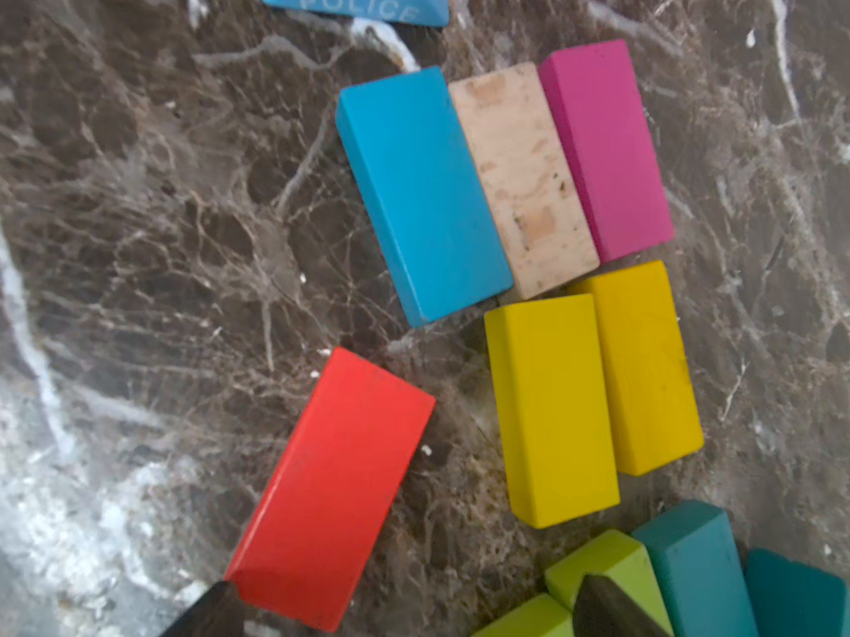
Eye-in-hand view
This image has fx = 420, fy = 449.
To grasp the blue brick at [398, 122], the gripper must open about 1.2 inches.
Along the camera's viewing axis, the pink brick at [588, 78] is 5.0 inches out.
